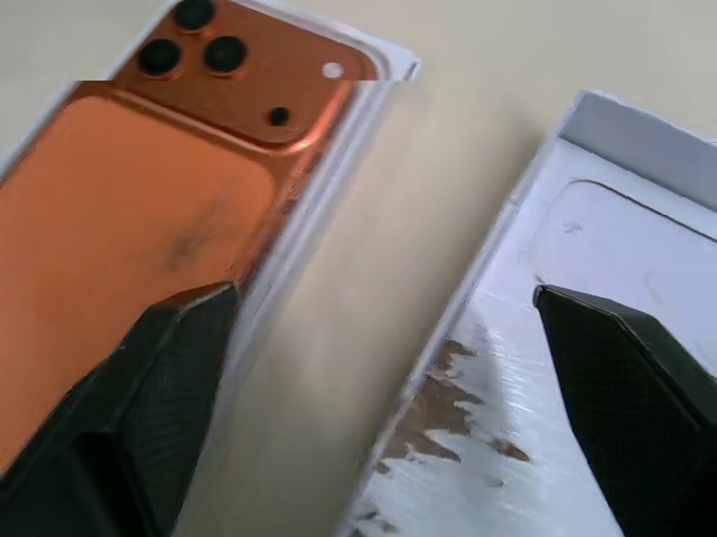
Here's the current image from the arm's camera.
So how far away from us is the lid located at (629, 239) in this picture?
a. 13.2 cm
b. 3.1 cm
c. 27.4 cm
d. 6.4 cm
a. 13.2 cm
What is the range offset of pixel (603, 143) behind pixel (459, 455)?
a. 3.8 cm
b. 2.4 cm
b. 2.4 cm
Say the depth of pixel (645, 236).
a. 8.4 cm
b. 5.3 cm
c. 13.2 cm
c. 13.2 cm
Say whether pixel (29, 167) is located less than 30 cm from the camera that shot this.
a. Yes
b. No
a. Yes
